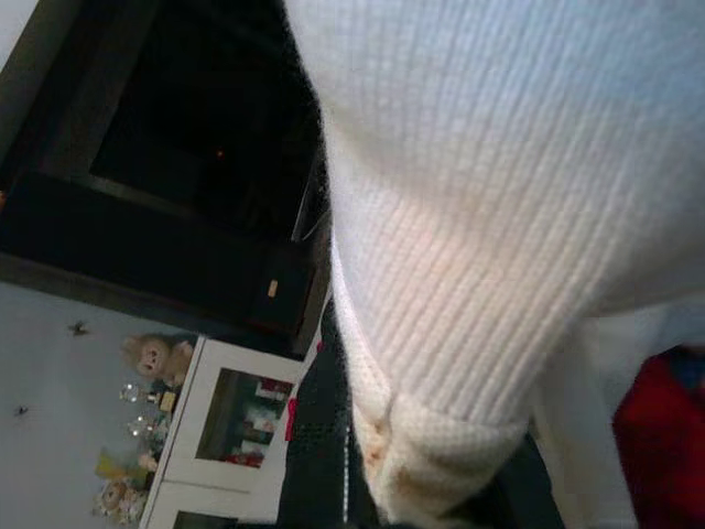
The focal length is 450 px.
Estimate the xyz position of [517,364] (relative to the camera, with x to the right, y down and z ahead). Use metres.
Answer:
(0.021, 0.013, 0.058)

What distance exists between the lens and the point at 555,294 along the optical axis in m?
0.059

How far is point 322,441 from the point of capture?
63 millimetres

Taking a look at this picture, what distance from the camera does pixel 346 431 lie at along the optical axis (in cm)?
6.2

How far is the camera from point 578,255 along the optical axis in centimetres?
6.3

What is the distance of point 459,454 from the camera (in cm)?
5.9

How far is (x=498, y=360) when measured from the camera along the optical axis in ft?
0.190

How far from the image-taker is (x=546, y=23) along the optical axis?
0.233ft

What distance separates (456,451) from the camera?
5.9 centimetres

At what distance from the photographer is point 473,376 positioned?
0.058 metres
